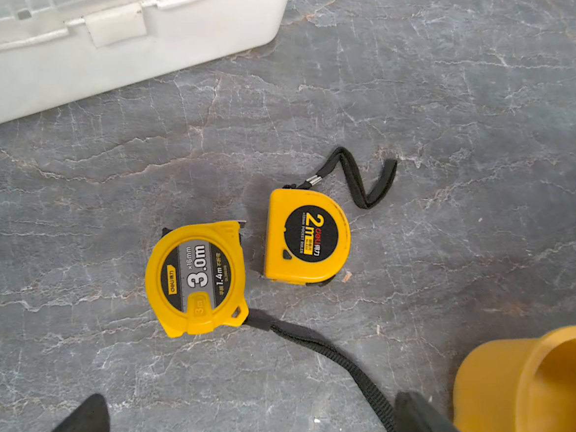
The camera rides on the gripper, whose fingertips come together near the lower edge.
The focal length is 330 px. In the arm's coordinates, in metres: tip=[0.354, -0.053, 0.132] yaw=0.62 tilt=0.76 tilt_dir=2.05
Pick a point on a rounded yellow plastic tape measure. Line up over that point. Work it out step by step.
Rounded yellow plastic tape measure: at (196, 263)
Spot straight below the gripper: (224, 369)
Offset right in the image ≈ -0.020 m
Offset up in the image ≈ 0.057 m
Image right, in the arm's axes = (cos(yaw), sin(yaw)) = (cos(0.62), sin(0.62)) = (0.814, 0.581)
Image up, in the arm's axes = (-sin(yaw), cos(yaw)) = (-0.581, 0.814)
Move = offset right · image right + offset up · image up = -0.020 · (0.814, 0.581) + 0.057 · (-0.581, 0.814) = (-0.049, 0.035) m
New position = tip + move = (0.354, -0.053) + (-0.049, 0.035) = (0.305, -0.018) m
Distance to move = √((-0.049)² + 0.035²) = 0.060 m
Lined up before the move (within 0.02 m)? 0.060 ≥ 0.02, so no
